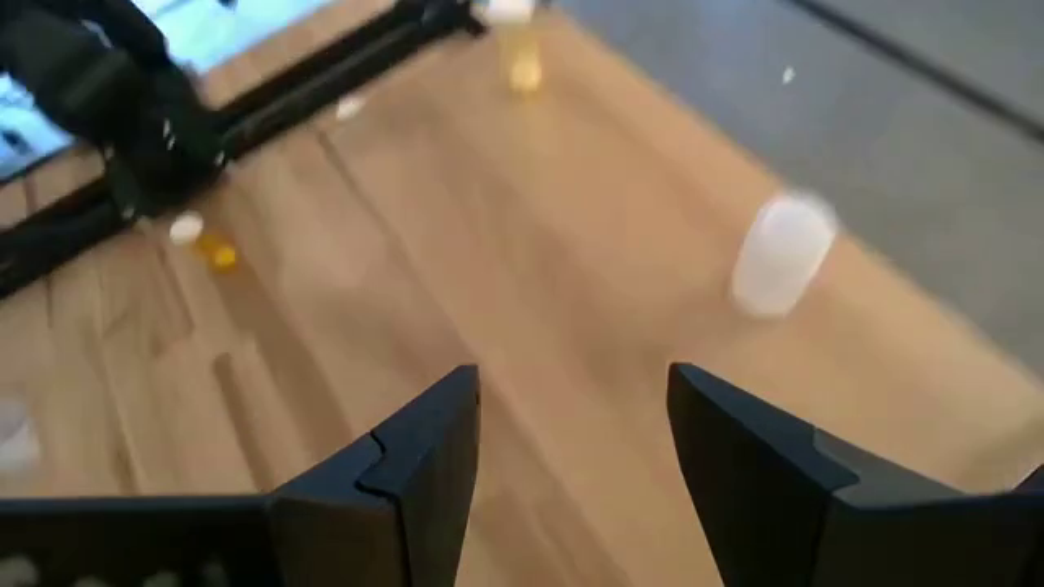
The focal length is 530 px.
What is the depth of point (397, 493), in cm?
5.9
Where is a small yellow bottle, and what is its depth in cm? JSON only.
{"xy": [190, 235], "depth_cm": 49.4}
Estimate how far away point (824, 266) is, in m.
0.275
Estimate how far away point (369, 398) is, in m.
0.439
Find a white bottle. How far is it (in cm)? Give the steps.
Location: (791, 233)
Endpoints: (746, 236), (816, 271)
Span in the image = sqrt((816 - 746)^2 + (271 - 236)^2) = 78 px
Actual span: about 3.2 cm
Distance = focal length * actual span / span in the image = 530 * 3.2 / 78 = 21.7 cm
